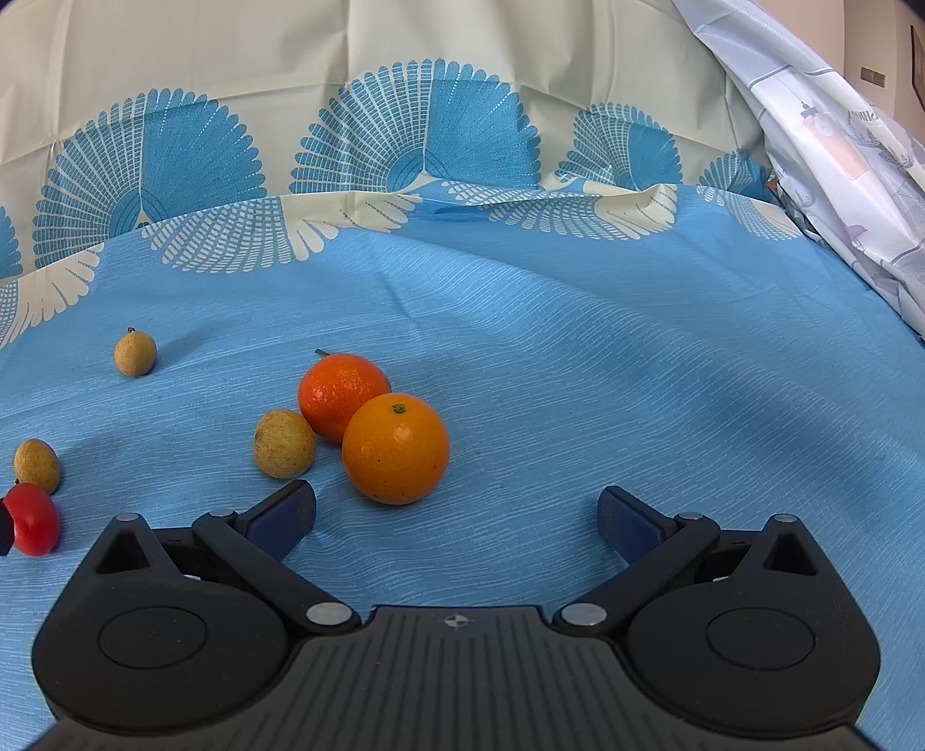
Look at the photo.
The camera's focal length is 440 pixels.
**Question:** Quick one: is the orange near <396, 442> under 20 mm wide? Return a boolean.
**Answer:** False

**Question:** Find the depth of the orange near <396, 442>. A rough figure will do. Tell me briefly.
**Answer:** The depth is 132 mm.

